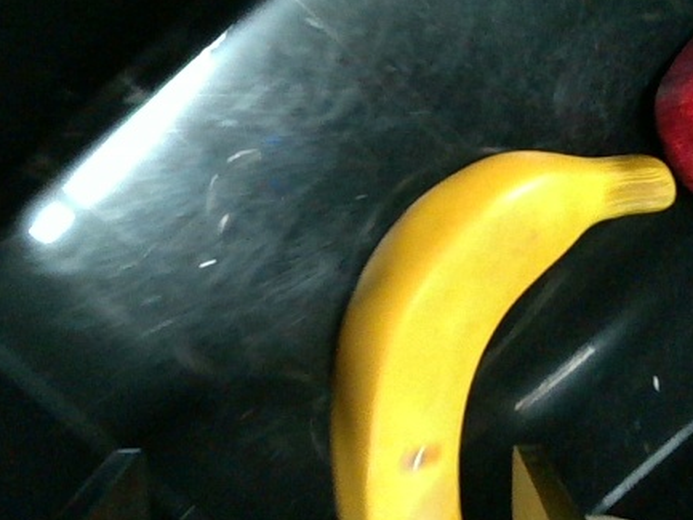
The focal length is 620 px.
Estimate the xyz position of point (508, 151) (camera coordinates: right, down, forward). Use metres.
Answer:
(0.051, -0.034, 0.192)

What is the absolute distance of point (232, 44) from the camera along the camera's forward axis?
177 millimetres

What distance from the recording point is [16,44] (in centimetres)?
12.1

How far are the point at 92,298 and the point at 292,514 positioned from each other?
3.83 inches

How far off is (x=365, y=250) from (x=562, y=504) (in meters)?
0.097

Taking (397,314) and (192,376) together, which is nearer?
(397,314)

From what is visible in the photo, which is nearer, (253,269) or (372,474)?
(372,474)

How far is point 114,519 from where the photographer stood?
136mm

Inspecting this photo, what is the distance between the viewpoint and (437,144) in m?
0.190

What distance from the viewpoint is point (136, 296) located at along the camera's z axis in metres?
0.191

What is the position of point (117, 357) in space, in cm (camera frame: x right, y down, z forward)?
(-7.0, 3.0, 19.5)

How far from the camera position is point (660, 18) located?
188 mm

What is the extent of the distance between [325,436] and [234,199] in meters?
0.084

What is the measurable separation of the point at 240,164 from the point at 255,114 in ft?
0.050

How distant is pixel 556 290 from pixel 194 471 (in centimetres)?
13.3

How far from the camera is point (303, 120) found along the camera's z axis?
0.184 meters

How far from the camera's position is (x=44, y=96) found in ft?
0.500

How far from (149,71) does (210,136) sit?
0.081ft

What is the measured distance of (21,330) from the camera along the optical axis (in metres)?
0.190

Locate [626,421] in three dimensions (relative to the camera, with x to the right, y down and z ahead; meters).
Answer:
(0.100, 0.058, 0.220)
